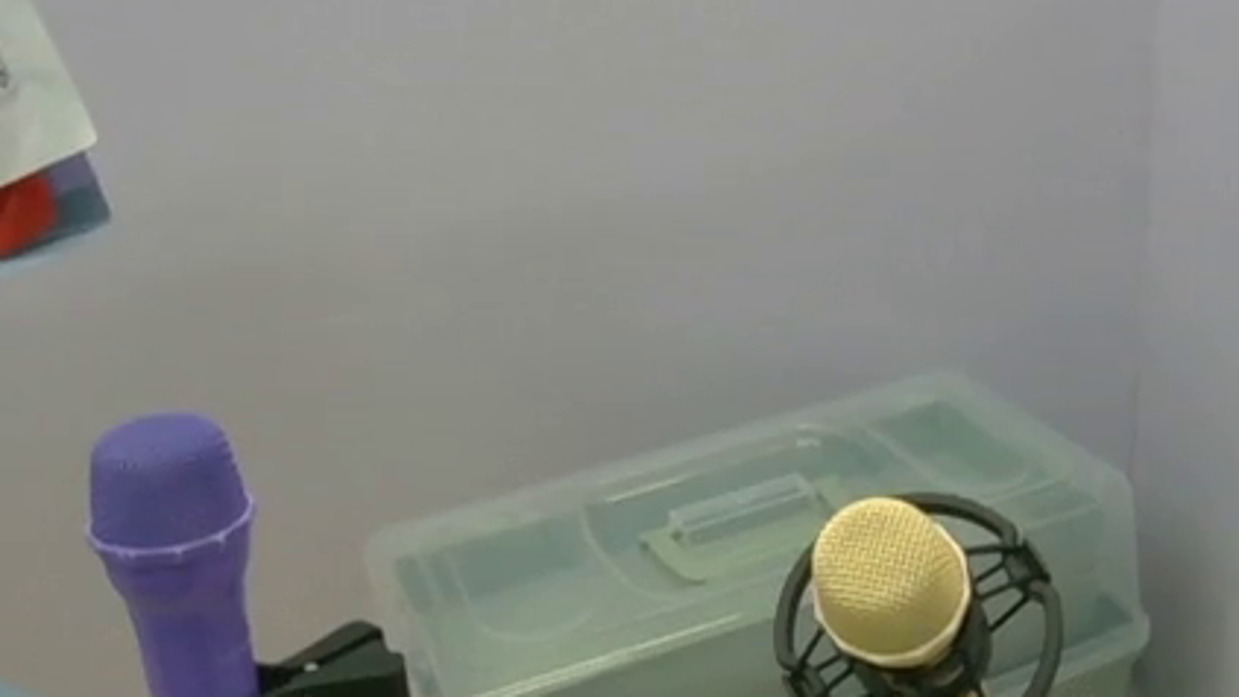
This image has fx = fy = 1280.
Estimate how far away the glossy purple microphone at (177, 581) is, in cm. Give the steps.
Real size ≈ 3.9 cm
Opposite edges: (124, 601), (248, 556)
Apparent size = sqrt((248 - 124)^2 + (601 - 556)^2) = 132 px
Distance from the camera = focal length * real size / apparent size = 1280 * 3.9 / 132 = 37.8 cm
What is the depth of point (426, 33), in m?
0.75
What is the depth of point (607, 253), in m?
0.81
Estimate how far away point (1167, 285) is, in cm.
78.1
